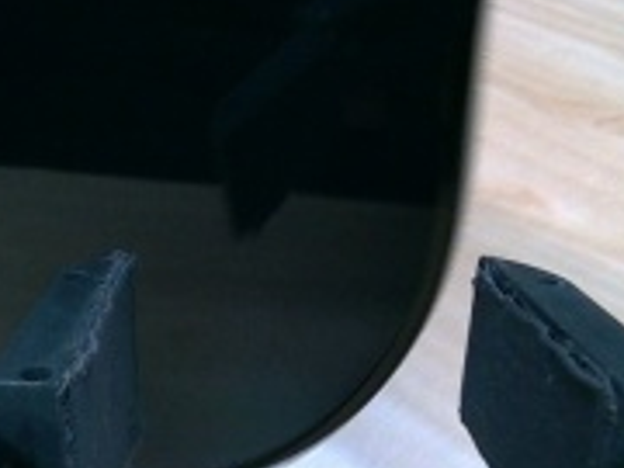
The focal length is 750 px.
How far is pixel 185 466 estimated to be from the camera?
146mm

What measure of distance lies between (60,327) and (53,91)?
0.180 ft

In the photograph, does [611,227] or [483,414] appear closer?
[483,414]

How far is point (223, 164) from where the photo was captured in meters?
0.116

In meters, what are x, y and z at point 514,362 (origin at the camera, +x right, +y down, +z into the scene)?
(0.024, 0.016, 0.093)

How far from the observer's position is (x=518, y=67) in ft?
0.984

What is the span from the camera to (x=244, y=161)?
0.114 metres

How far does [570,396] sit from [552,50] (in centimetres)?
25.6

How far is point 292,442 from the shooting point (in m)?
0.135

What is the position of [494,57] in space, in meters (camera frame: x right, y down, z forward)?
(0.069, -0.068, 0.305)

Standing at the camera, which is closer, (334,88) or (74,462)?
(74,462)

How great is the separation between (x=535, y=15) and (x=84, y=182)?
0.267 meters

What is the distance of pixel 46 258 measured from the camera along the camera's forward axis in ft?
0.411

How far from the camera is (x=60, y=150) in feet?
0.379

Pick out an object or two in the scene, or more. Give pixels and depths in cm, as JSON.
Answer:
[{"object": "tray", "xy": [202, 223], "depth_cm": 12.0}]

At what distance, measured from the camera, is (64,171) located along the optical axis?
4.47 inches

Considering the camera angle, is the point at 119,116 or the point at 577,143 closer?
the point at 119,116

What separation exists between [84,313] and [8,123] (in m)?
0.057
